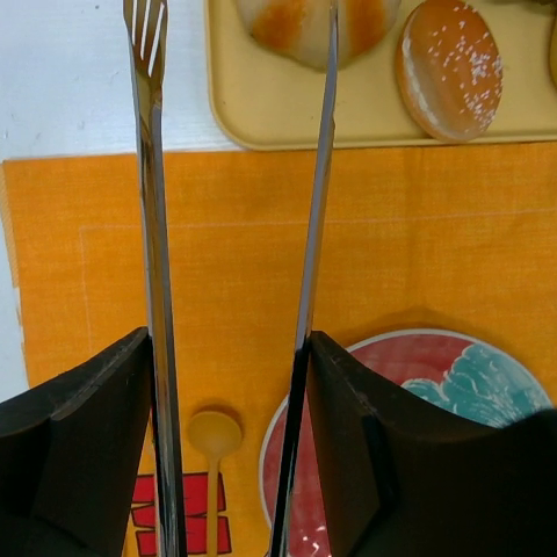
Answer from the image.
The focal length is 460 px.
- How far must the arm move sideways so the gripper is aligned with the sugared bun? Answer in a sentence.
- The horizontal offset in the image from the tool tip to the sugared bun is 11.5 centimetres right.
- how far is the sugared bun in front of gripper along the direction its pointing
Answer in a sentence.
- Depth-wise, along the approach, the sugared bun lies in front of the fingers by 16.9 centimetres.
